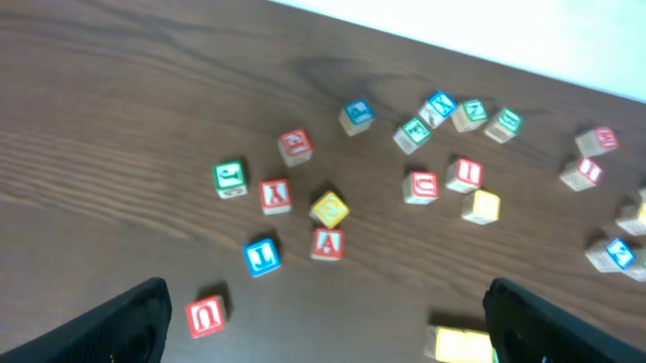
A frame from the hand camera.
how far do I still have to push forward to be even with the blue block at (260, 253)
about 197 millimeters
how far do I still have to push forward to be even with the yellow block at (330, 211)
about 238 millimeters
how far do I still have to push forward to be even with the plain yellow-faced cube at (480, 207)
about 264 millimeters
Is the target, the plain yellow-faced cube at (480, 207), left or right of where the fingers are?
right
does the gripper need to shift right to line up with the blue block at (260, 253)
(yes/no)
no
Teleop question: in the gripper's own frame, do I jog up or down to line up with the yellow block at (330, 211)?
down
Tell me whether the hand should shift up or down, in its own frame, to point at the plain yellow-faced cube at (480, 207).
down
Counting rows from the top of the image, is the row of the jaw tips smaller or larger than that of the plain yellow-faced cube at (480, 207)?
larger
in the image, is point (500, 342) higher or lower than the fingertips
lower
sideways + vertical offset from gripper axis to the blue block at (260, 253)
left 65 millimeters, down 141 millimeters
